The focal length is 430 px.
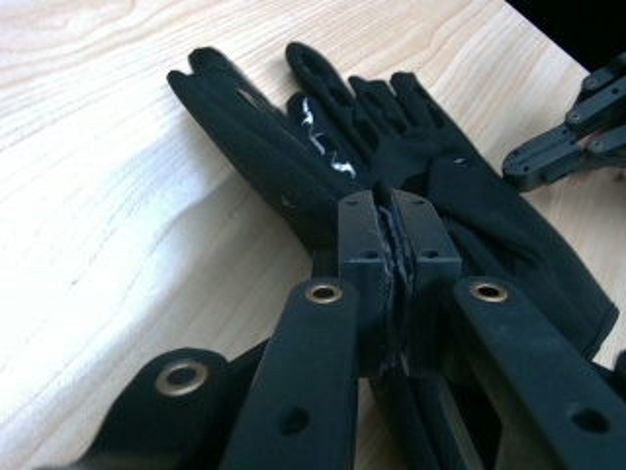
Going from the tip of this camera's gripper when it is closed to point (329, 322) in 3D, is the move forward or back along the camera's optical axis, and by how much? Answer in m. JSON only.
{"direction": "back", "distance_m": 0.041}

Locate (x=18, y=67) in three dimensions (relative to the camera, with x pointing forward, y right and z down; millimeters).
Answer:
(187, -121, -69)

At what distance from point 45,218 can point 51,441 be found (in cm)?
7.6

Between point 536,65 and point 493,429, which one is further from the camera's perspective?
point 536,65

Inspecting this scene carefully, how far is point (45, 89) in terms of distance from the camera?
186 mm

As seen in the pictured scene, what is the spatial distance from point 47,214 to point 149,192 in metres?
0.04

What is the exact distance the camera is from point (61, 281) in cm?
15.4

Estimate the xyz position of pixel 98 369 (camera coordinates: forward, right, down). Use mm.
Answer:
(144, -69, 44)

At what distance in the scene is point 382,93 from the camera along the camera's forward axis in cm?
24.5

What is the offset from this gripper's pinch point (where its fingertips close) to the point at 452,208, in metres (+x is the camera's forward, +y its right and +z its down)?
(0.095, 0.049, -0.015)

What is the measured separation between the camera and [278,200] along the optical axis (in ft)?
0.55

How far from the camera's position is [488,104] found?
289 mm

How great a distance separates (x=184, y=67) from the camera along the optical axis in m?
0.21

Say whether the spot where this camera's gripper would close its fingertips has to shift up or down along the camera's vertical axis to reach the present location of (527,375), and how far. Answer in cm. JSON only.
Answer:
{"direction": "down", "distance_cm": 1.7}

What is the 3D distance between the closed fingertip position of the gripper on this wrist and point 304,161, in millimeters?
72

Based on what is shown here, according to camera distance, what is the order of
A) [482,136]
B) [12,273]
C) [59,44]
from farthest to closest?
1. [482,136]
2. [59,44]
3. [12,273]

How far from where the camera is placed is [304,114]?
218 millimetres

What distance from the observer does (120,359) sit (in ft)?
0.48

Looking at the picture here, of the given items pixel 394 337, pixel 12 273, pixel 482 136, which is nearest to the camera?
pixel 394 337

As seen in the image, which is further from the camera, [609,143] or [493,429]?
[609,143]

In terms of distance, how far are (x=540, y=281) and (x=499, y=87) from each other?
0.17 m

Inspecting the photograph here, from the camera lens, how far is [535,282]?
0.19m

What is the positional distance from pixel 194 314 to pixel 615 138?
21.8 centimetres

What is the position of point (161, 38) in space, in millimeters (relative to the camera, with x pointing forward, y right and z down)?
(219, -75, -98)

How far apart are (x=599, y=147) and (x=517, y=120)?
0.09m

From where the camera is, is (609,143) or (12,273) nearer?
(12,273)

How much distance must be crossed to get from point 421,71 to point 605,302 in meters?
0.18
